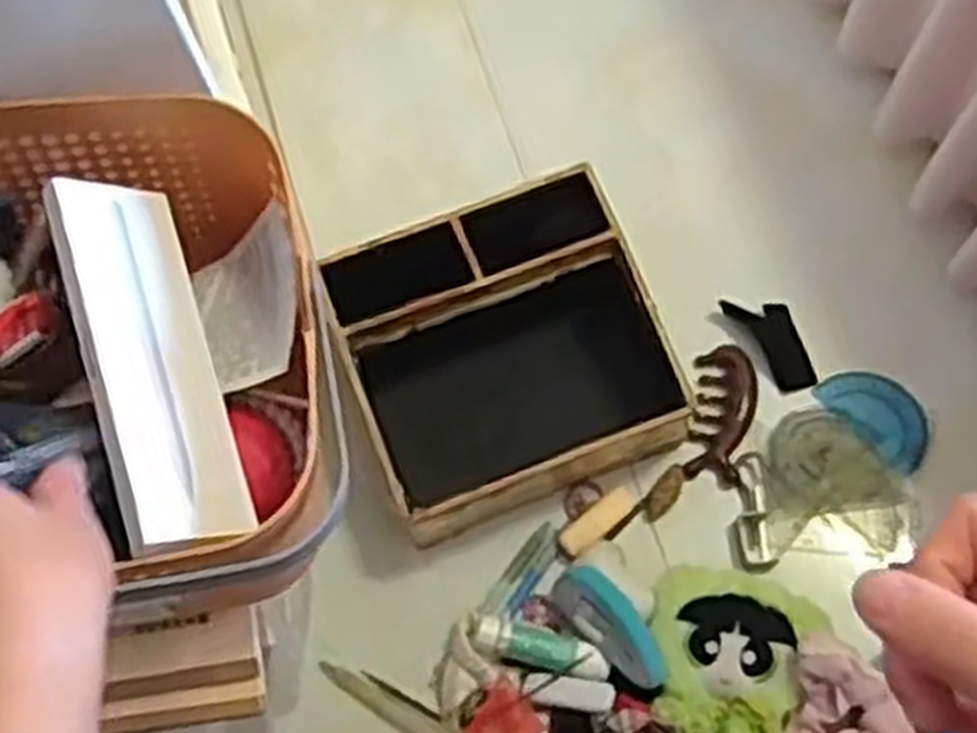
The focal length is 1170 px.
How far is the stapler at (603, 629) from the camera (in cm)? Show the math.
Opposite edges: (561, 573), (667, 681)
Physical size ≈ 10.1 cm
Size in pixels = √((667 − 561)² + (681 − 573)²) = 151 px
Depth = focal length × physical size / size in pixels = 1170 × 10.1 / 151 = 78.3 cm
